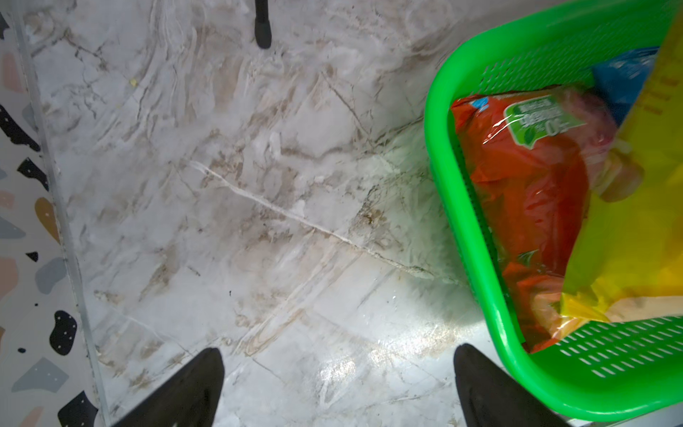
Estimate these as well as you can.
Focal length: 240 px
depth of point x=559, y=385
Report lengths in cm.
15.7

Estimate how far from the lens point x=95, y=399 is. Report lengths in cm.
25.4

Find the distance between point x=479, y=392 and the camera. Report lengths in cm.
7.7

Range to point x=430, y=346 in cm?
25.5

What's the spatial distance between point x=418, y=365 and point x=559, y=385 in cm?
12.1

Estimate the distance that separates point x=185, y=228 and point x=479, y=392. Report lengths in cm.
28.8

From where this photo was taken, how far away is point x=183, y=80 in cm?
27.6

